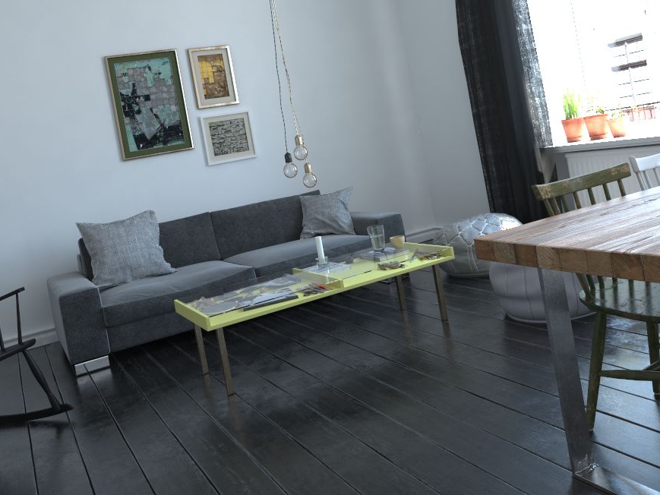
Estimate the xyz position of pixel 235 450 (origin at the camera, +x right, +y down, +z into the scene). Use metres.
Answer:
(-0.35, 0.75, 2.64)

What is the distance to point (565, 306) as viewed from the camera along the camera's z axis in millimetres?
1976

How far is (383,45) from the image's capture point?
609 cm

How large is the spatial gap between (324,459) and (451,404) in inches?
22.4

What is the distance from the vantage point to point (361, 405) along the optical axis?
2.84m

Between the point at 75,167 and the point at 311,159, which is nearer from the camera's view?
the point at 75,167

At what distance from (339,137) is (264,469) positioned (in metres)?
3.92

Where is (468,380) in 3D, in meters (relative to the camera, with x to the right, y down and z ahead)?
(0.58, 0.55, 2.88)

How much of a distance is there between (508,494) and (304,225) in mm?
3437

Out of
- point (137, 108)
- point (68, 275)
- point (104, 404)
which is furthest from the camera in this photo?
point (137, 108)

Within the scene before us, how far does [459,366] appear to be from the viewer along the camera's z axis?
3059 millimetres

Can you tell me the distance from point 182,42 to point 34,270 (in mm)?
2065

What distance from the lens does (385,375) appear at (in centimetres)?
313

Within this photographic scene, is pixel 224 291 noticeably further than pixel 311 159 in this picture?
Yes

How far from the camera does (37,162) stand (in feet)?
16.0

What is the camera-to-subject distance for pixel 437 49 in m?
5.75

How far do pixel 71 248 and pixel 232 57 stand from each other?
1977 millimetres

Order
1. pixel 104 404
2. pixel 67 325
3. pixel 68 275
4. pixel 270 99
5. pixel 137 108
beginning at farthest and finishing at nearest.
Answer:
pixel 270 99 → pixel 137 108 → pixel 68 275 → pixel 67 325 → pixel 104 404

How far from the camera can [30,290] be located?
4931 millimetres

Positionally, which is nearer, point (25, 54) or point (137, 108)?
point (25, 54)

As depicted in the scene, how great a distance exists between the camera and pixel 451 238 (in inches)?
181

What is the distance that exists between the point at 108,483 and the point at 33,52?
3.47 meters

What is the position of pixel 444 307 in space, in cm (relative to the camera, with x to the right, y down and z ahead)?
(63, 33, 376)
